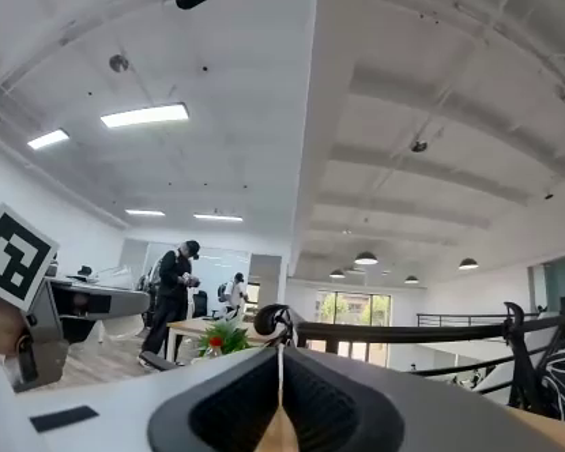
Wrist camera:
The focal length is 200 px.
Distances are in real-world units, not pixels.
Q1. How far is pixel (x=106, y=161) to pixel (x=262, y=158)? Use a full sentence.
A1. distance from pixel (x=106, y=161) to pixel (x=262, y=158) is roughly 3.85 metres

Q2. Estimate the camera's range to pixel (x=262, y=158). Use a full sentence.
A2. The depth at pixel (x=262, y=158) is 3.90 metres.

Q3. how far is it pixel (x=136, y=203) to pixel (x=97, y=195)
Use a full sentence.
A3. The 3D distance between pixel (x=136, y=203) and pixel (x=97, y=195) comes to 1.21 metres.

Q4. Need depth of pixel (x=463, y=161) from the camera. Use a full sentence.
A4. Pixel (x=463, y=161) appears at a camera distance of 2.99 metres.

